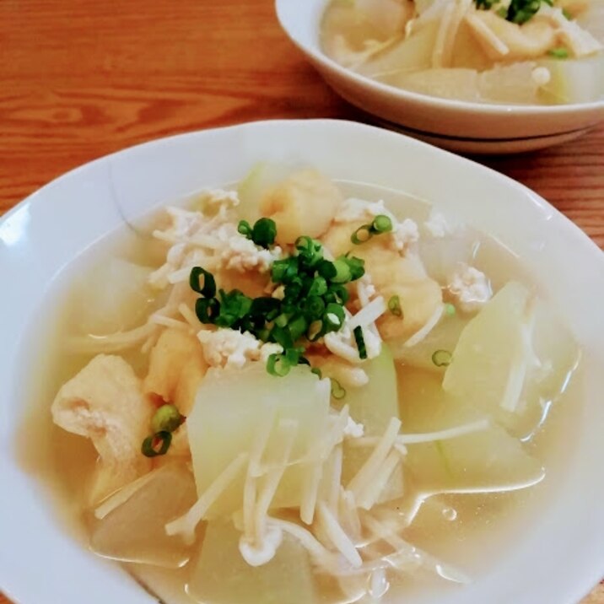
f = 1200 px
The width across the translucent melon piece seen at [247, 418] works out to four centimetres.
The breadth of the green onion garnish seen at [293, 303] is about five centimetres.
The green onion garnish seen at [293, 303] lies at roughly thirty-four centimetres from the camera.
